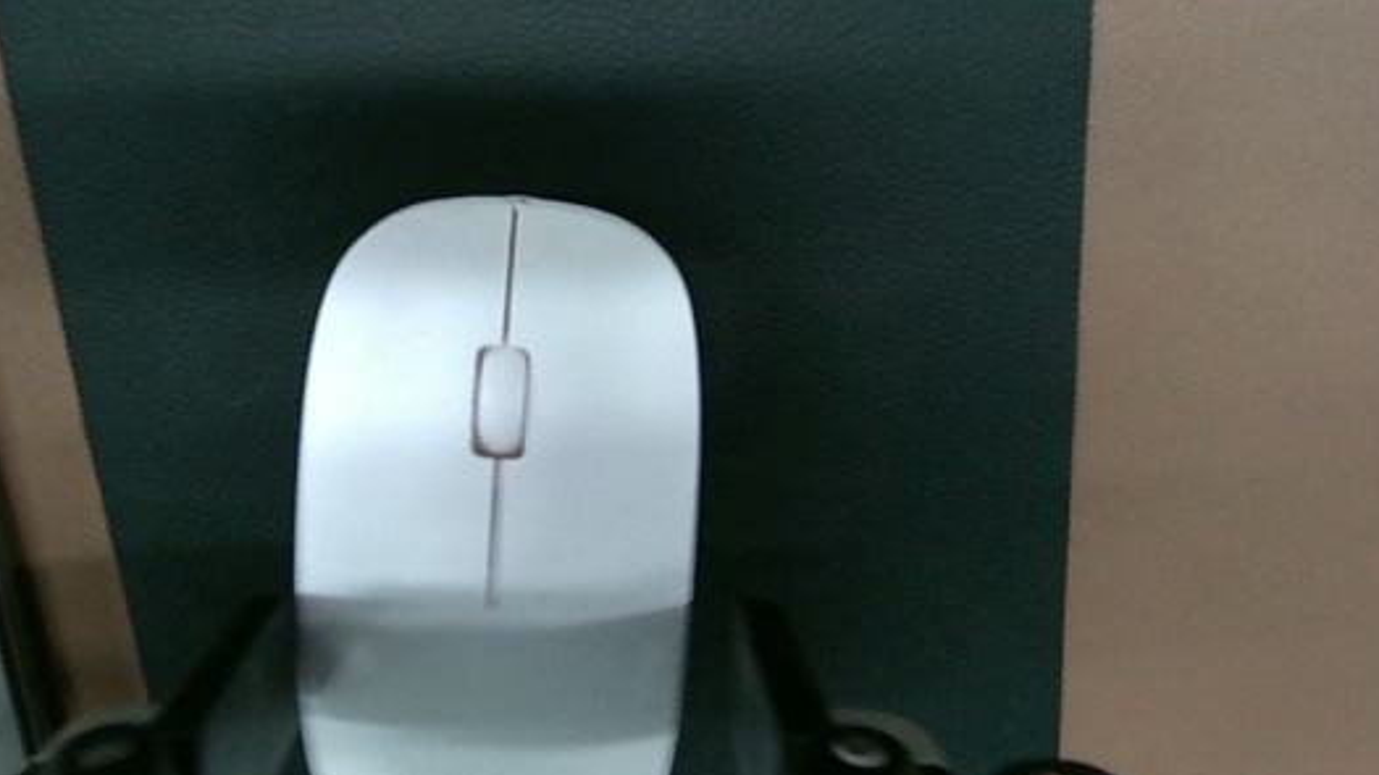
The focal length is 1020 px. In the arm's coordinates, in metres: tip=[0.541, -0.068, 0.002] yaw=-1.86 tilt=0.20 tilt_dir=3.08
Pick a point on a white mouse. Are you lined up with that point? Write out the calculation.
White mouse: pixel (500, 484)
Where the gripper would land: (511, 643)
Offset right in the picture ≈ 0.000 m
Offset up in the picture ≈ 0.034 m
Picture right, in the arm's axes = (cos(yaw), sin(yaw)) = (cos(-1.86), sin(-1.86)) = (-0.285, -0.958)
Picture up, in the arm's axes = (-sin(yaw), cos(yaw)) = (0.958, -0.285)
Move = offset right × picture right + offset up × picture up = 0.000 × (-0.285, -0.958) + 0.034 × (0.958, -0.285) = (0.033, -0.010) m
Target = tip + move = (0.541, -0.068) + (0.033, -0.010) = (0.574, -0.078) m
Length of the move = √(0.033² + (-0.010)²) = 0.034 m
Lined up (within 0.02 m)? 0.034 ≥ 0.02, so no
